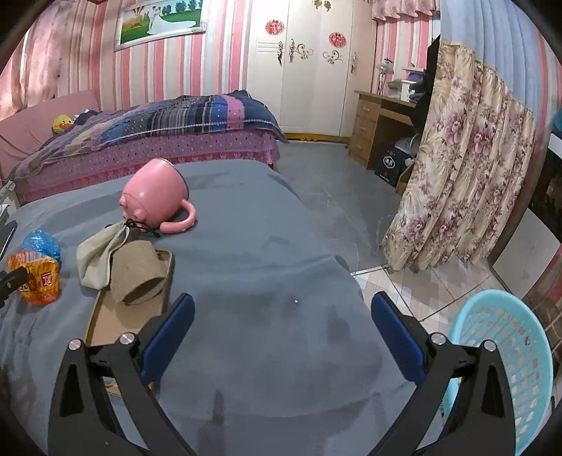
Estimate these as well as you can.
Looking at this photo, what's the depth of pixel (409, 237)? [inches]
28.4 inches
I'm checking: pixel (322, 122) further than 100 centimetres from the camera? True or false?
True
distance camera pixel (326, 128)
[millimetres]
2473 millimetres
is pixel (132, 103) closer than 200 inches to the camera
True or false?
True
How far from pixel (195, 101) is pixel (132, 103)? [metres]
1.949 metres
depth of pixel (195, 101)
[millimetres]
1195 millimetres
